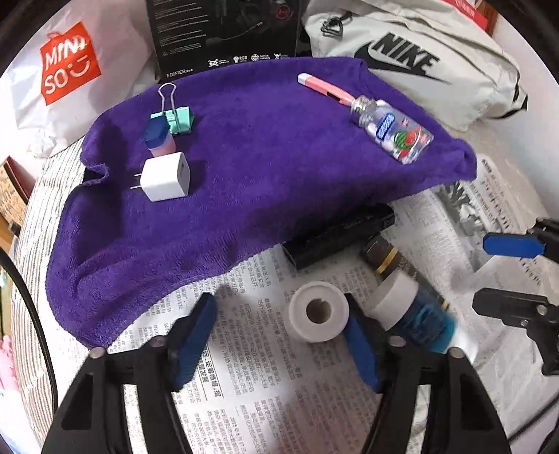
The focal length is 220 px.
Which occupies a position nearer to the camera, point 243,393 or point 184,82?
point 243,393

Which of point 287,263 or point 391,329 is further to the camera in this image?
point 287,263

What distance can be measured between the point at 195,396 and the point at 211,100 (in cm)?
27.3

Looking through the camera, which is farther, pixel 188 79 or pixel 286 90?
pixel 286 90

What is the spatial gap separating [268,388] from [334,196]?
11.2cm

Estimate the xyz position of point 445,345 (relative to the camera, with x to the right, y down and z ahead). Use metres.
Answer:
(0.087, 0.060, 0.080)

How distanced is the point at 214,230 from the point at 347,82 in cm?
27.4

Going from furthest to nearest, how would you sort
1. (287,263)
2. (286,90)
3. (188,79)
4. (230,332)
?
(286,90)
(188,79)
(287,263)
(230,332)

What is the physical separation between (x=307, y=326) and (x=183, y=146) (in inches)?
6.93

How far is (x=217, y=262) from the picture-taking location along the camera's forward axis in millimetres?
118

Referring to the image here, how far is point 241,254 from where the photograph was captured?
12.5 centimetres

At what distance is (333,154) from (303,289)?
0.125 metres

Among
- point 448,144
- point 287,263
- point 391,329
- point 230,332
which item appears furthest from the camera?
point 448,144

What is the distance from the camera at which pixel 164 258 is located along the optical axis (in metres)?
0.098

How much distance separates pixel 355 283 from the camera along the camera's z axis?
132mm

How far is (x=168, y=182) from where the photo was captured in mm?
132

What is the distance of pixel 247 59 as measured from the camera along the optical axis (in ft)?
0.890

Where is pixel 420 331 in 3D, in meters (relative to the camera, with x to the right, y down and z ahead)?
(0.071, 0.051, 0.086)

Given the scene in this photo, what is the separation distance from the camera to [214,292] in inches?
4.98

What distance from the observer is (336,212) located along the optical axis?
0.130 meters

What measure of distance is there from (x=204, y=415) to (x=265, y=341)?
6.1cm

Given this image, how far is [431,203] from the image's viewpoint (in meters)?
0.167

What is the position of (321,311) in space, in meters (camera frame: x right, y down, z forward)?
(0.021, 0.042, 0.104)
